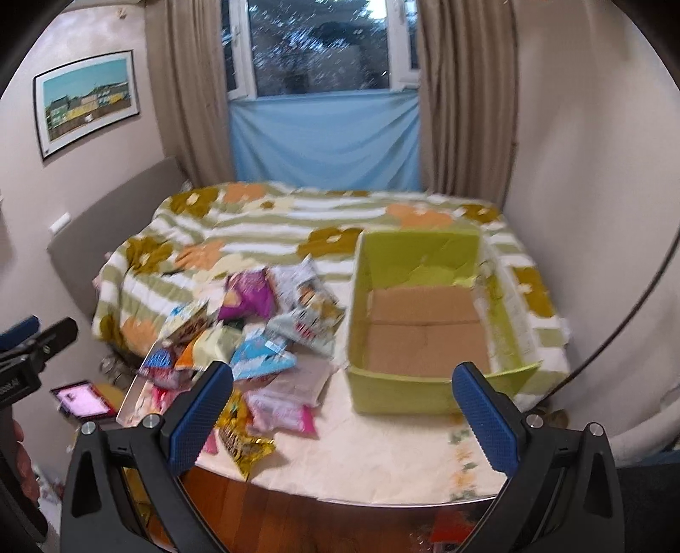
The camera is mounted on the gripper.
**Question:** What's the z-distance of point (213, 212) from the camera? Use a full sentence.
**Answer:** Seen from the camera, point (213, 212) lies at a depth of 122.3 cm.

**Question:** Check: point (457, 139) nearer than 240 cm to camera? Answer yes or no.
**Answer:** Yes

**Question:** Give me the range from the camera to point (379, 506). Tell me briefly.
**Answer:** From the lens, point (379, 506) is about 24.3 cm away.

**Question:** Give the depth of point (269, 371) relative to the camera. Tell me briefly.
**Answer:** Point (269, 371) is at a depth of 34.3 cm.

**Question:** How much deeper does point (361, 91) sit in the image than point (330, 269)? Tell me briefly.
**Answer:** The range offset of point (361, 91) beyond point (330, 269) is 33.8 cm.

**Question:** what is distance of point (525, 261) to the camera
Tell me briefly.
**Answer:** By my estimate, point (525, 261) is 81.8 cm from the camera.

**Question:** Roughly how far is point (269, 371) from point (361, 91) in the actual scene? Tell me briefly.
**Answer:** distance from point (269, 371) to point (361, 91) is roughly 156.2 cm

